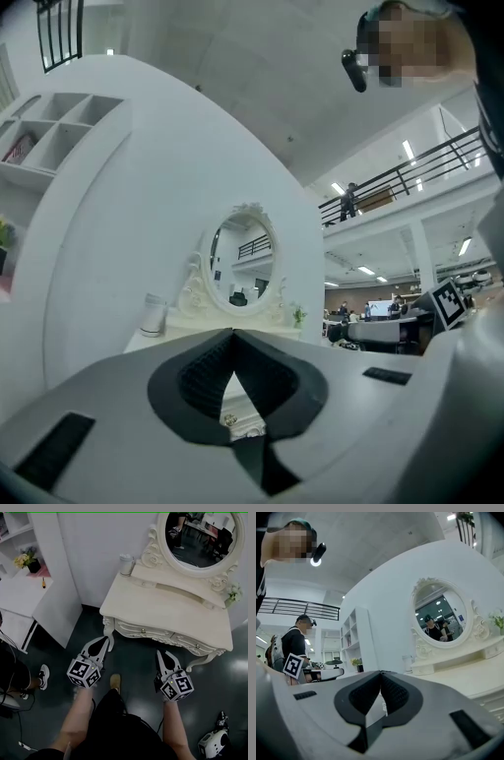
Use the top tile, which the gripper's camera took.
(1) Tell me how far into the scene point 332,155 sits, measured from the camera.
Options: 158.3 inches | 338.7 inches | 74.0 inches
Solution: 158.3 inches
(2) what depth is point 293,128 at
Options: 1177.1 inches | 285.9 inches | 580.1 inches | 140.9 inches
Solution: 140.9 inches
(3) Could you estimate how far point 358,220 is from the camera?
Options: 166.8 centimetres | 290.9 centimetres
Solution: 290.9 centimetres
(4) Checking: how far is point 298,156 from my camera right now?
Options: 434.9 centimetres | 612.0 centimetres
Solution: 434.9 centimetres
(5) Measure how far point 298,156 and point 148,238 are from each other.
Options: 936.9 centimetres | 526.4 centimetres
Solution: 526.4 centimetres
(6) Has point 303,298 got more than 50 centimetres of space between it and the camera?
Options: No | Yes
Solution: Yes
